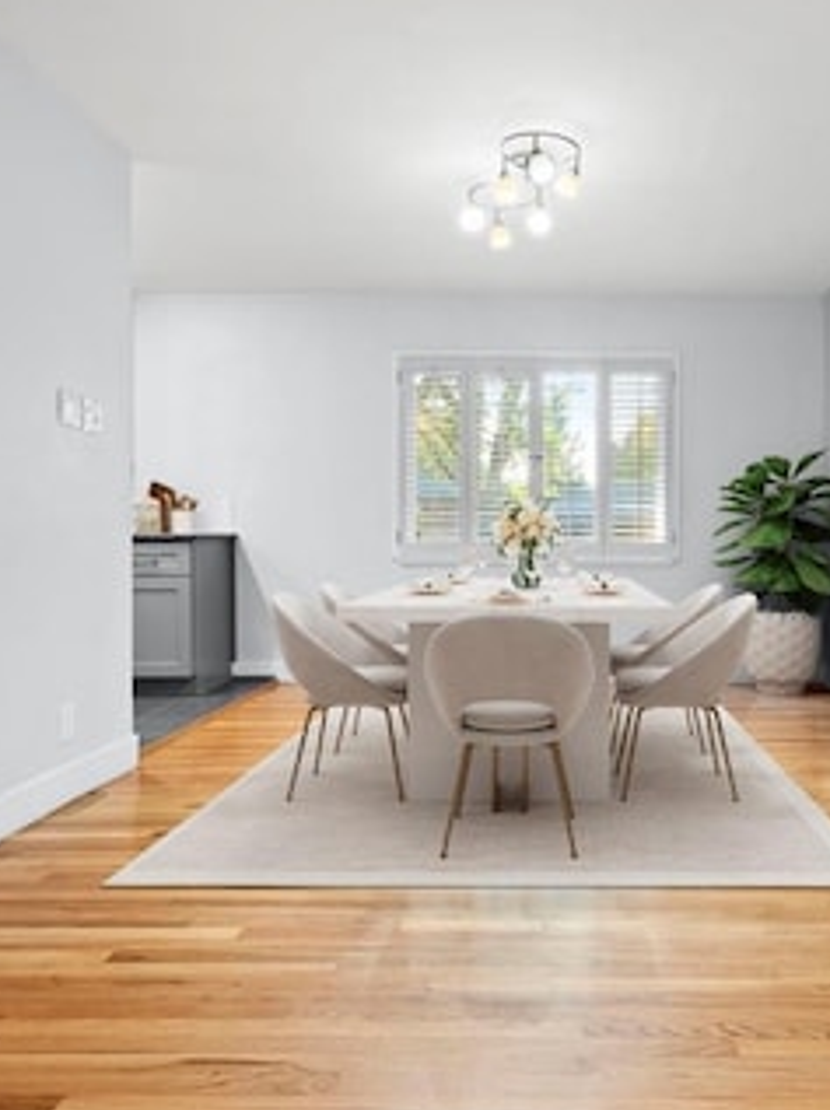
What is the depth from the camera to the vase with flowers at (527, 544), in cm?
457.8
